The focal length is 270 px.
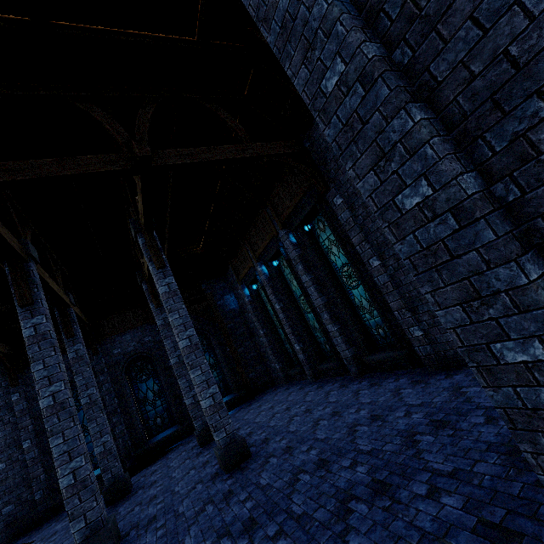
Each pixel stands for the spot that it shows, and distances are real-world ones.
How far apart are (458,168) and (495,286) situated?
96 centimetres

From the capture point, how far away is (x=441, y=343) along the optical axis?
6.21m

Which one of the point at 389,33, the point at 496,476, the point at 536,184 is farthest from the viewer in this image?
the point at 496,476

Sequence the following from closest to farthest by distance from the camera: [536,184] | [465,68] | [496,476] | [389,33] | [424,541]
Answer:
[536,184] → [465,68] → [389,33] → [424,541] → [496,476]

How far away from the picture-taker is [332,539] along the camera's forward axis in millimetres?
3172

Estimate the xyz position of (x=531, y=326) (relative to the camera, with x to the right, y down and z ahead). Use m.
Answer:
(1.90, 0.40, 2.00)

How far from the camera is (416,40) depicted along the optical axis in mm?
2318

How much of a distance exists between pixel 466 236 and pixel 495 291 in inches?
18.7

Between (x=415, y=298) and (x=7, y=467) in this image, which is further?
(x=7, y=467)

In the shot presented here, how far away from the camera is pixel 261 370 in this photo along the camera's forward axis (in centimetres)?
1547

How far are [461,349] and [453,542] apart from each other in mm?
1769

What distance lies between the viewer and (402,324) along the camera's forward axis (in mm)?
6863

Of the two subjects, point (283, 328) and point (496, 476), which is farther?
point (283, 328)

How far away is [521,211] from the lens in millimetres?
2074

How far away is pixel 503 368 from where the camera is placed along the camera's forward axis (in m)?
2.23

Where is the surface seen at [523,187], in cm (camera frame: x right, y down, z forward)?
(187, -63, 203)

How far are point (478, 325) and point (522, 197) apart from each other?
1.05 m

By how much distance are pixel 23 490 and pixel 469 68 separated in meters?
17.0

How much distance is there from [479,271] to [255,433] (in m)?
8.39

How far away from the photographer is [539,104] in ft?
6.03

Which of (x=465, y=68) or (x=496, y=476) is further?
(x=496, y=476)

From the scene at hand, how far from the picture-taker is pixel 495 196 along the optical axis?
2176 mm

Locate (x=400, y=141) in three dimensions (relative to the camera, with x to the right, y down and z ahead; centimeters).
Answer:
(113, -114, 239)
